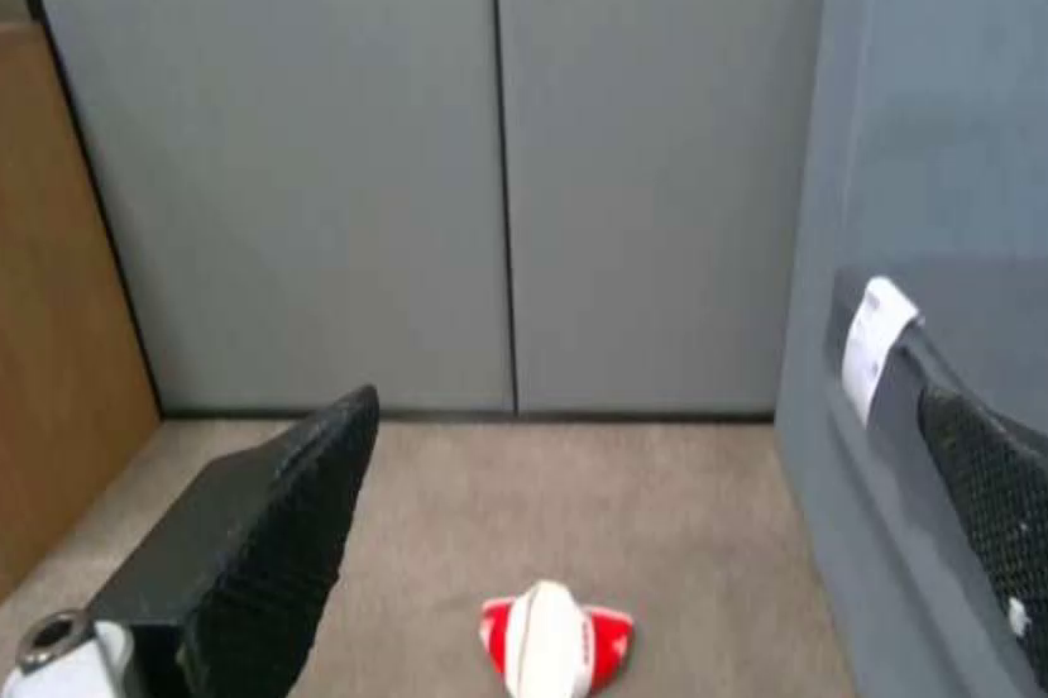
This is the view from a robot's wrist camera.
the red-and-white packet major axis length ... 145 millimeters
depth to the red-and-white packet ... 629 millimeters
